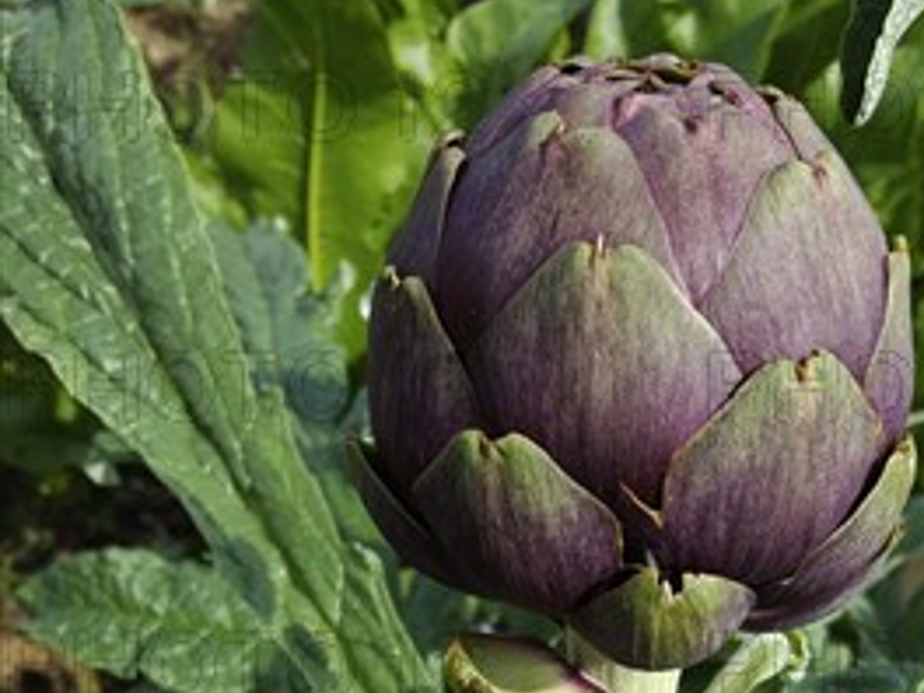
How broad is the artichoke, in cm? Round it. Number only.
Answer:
8
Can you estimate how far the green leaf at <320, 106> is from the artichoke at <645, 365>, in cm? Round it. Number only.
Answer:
51
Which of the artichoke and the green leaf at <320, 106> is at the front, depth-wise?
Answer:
artichoke
